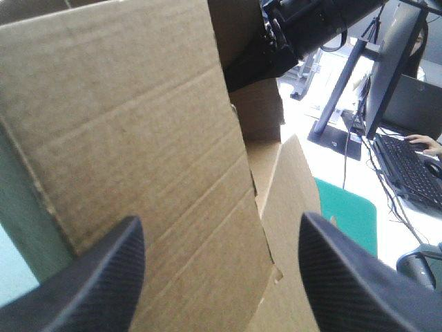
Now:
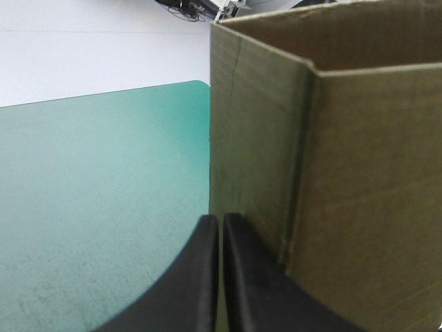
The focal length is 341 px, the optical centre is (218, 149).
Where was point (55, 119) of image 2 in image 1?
out of view
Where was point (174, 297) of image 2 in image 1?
on the gripper
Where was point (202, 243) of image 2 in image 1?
on the gripper
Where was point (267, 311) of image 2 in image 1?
on the gripper
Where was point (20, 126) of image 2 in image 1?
out of view
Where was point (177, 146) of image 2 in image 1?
hidden
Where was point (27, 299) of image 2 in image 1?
out of view
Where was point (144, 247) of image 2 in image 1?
hidden
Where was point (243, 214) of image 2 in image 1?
moved
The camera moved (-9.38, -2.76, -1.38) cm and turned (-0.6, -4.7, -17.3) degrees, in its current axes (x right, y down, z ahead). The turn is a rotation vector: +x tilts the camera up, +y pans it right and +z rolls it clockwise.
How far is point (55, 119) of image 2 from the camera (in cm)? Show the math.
Match in image 1: out of view, so can't triangulate
Estimated depth: about 63.4 cm
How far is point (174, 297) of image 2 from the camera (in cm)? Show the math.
Match in image 1: it moves with the camera, so can't triangulate
Estimated depth: about 7.0 cm
